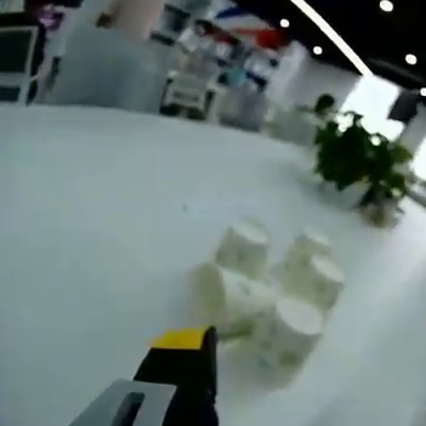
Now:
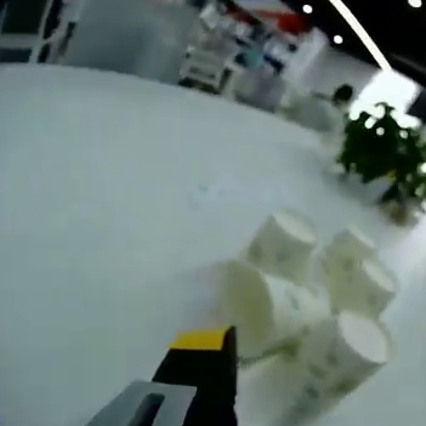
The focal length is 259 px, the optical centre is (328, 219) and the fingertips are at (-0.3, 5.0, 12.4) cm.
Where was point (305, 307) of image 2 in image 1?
[256, 294]
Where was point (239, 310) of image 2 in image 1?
[207, 304]
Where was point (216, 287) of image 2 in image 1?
[190, 287]
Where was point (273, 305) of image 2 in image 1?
[226, 293]
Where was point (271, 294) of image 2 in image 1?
[224, 285]
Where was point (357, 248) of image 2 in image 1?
[311, 246]
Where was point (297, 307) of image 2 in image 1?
[249, 294]
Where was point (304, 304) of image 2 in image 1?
[255, 291]
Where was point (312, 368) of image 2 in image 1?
[260, 341]
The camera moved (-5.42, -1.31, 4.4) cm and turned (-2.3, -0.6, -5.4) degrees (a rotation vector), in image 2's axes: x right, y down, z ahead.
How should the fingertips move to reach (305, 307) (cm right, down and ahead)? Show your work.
Same point in image 1: (256, 294)
Lens distortion: too large to triangulate
Depth by eye ≈ 19.0 cm
Right of the camera ≈ -1.8 cm
Down from the camera ≈ 6.8 cm
From the fingertips = (right, down, depth) − fingertips = (-1.8, 6.8, 19.0) − (-0.3, 5.0, 12.4) = (-1.5, 1.8, 6.6) cm
Would the fingertips close on that exact spot? no
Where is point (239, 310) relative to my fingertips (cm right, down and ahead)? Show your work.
Same point in image 1: (207, 304)
Lens distortion: too large to triangulate
Depth by eye ≈ 18.3 cm
Right of the camera ≈ -6.9 cm
Down from the camera ≈ 7.0 cm
From the fingertips = (right, down, depth) − fingertips = (-6.9, 7.0, 18.3) − (-0.3, 5.0, 12.4) = (-6.6, 2.0, 5.9) cm
Would the fingertips close on that exact spot? no
